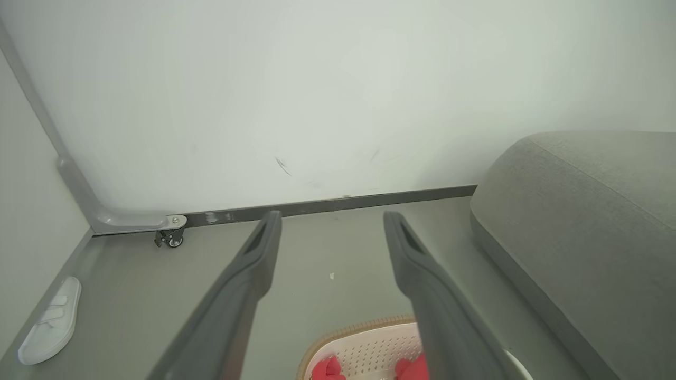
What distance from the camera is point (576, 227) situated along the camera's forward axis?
422 millimetres

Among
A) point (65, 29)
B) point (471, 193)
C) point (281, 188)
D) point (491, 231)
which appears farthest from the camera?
point (471, 193)

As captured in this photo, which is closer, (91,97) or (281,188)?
(91,97)

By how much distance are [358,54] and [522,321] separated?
2.211ft

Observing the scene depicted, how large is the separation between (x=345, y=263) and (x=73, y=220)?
59.5 centimetres

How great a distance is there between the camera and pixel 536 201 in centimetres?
49.1

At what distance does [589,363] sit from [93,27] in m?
1.047

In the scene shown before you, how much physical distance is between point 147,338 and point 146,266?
0.592 ft

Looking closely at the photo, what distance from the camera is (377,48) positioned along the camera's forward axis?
0.553 metres

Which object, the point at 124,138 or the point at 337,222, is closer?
the point at 124,138

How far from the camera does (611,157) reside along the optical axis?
43.1 cm

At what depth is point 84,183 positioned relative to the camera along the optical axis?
0.528 m

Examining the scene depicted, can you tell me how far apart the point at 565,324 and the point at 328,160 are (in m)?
0.597

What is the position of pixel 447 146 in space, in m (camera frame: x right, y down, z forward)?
(0.322, -0.106, 0.760)

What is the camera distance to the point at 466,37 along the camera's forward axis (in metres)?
0.576

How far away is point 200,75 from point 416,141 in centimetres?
54.4

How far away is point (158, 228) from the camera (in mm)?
595

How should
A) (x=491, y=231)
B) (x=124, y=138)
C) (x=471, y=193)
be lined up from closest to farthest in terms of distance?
(x=124, y=138) < (x=491, y=231) < (x=471, y=193)

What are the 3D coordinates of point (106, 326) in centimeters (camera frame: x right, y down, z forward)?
(-44.2, 27.6, 46.8)

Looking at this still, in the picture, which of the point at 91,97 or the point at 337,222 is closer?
the point at 91,97

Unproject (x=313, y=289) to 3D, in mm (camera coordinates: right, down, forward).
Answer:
(-53, 237, 572)

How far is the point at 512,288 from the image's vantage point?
1.988ft

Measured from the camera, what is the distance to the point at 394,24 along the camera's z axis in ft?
1.744
